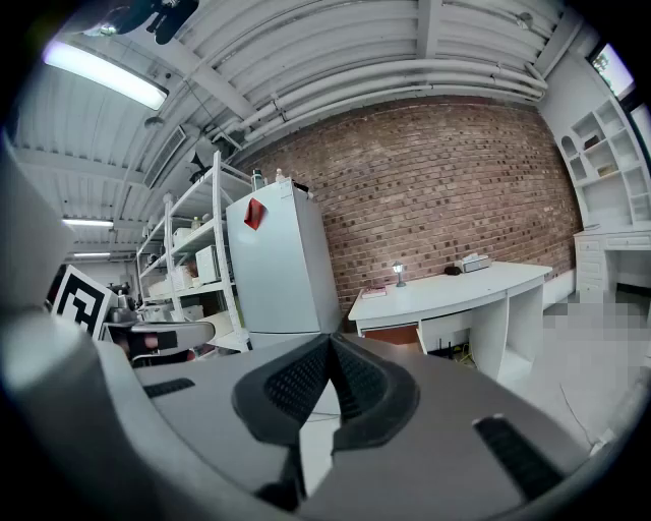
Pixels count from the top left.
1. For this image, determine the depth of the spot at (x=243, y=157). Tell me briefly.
About 161.3 centimetres.
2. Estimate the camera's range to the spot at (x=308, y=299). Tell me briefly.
The camera is 74.4 centimetres from the spot at (x=308, y=299).
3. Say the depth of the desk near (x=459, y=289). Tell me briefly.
Somewhere near 68.0 centimetres.
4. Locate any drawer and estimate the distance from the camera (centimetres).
(x=392, y=333), 72.5 centimetres
